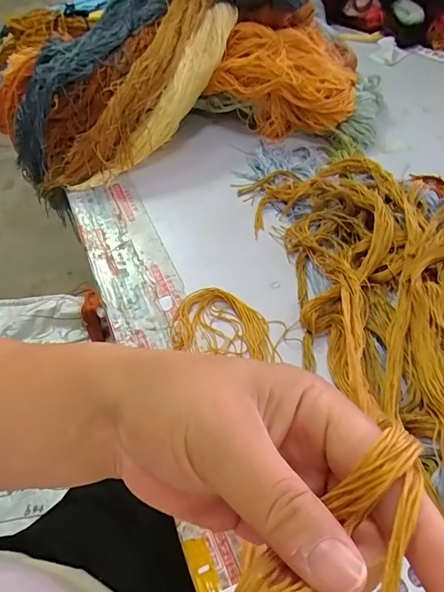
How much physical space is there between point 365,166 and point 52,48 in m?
0.409

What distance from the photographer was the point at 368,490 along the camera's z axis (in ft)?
0.445

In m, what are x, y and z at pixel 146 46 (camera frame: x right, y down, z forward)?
(-0.094, -0.308, 0.543)

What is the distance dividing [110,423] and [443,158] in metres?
0.573

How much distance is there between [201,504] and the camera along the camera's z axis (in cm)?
18.4

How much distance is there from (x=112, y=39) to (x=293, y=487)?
1.886 ft

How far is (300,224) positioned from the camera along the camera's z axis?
0.482 metres

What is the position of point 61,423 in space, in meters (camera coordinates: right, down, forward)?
(-0.072, 0.058, 0.198)

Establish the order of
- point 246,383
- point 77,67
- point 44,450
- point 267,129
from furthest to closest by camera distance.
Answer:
1. point 267,129
2. point 77,67
3. point 44,450
4. point 246,383

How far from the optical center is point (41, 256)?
1.370 meters

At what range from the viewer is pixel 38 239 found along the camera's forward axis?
4.504 ft

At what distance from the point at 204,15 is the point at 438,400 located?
20.52 inches

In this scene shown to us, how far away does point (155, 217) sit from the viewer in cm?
52.8

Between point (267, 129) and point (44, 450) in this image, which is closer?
point (44, 450)

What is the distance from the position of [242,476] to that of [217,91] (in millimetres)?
562

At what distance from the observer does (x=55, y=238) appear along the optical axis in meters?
1.369

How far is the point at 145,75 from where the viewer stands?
531 millimetres

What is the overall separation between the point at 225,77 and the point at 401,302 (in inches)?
14.25

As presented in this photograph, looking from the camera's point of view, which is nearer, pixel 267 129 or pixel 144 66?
pixel 144 66

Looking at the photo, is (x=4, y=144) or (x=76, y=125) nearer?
(x=76, y=125)

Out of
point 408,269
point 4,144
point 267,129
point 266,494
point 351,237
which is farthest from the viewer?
point 4,144

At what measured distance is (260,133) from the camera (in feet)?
1.978

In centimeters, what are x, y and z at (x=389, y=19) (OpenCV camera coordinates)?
(29.3, -48.4, 76.9)
